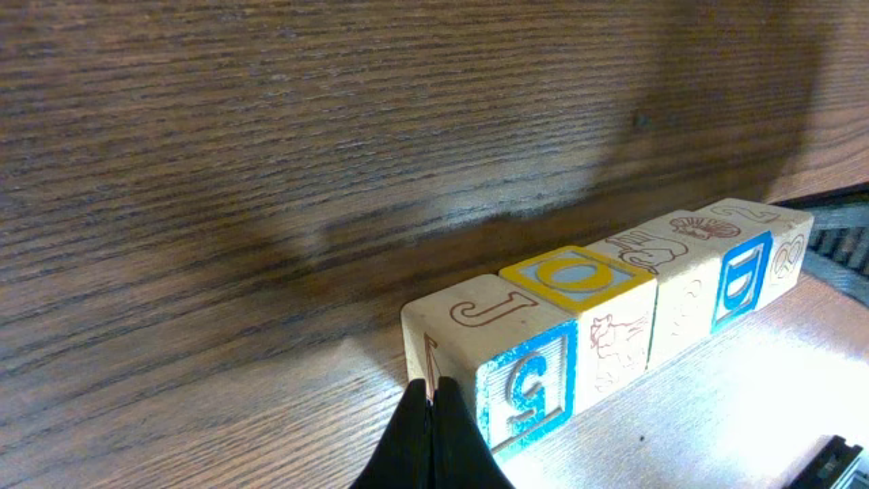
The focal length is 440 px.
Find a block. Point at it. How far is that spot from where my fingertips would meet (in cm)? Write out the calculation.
Where the fingertips would meet: pixel (431, 401), depth: about 9.5 cm
Block: pixel (602, 290), depth: about 10.7 cm
Ahead = object depth - fingertip depth = 10.7 - 9.5 = 1.2 cm
Right of the fingertips: about 4.1 cm
Down from the fingertips: about -2.3 cm
Straight-line distance = sqrt(ahead^2 + right^2 + down^2) = sqrt(1.2^2 + 4.1^2 + (-2.3)^2) = 4.9 cm
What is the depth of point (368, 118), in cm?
9.2
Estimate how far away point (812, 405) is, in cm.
35.7
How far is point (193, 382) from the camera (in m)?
0.088
